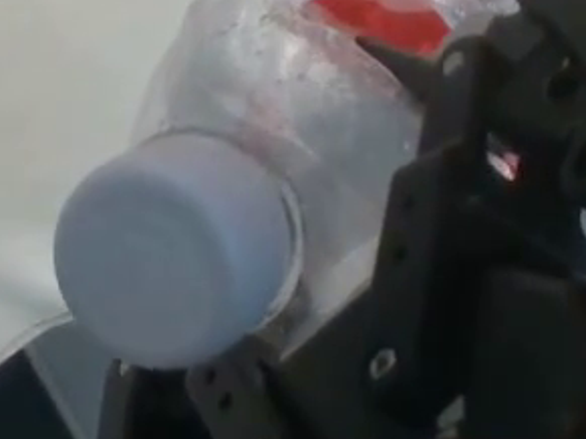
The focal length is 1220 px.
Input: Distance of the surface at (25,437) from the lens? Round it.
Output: It's roughly 134 cm from the lens.
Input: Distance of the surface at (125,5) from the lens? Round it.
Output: It's roughly 48 cm from the lens.
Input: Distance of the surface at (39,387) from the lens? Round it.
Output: It's roughly 139 cm from the lens.
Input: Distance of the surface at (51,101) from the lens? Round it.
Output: It's roughly 52 cm from the lens.
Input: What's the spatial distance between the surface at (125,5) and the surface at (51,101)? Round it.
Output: 6 cm or so.
